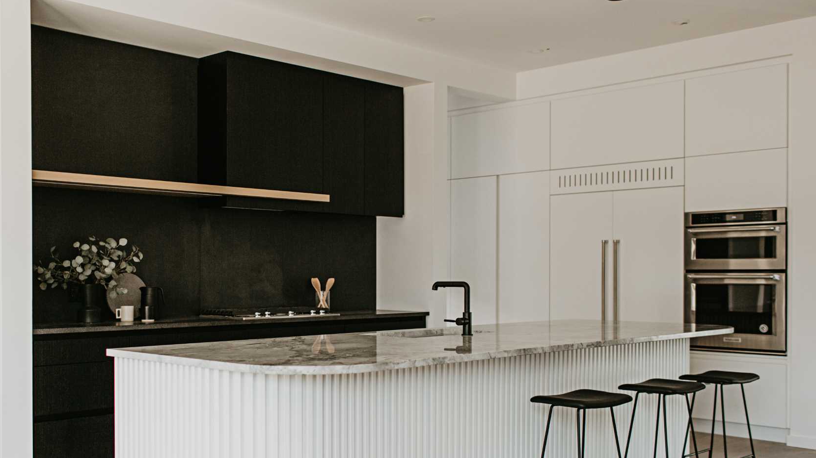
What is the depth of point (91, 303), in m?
4.961
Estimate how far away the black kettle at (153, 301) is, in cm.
524.6
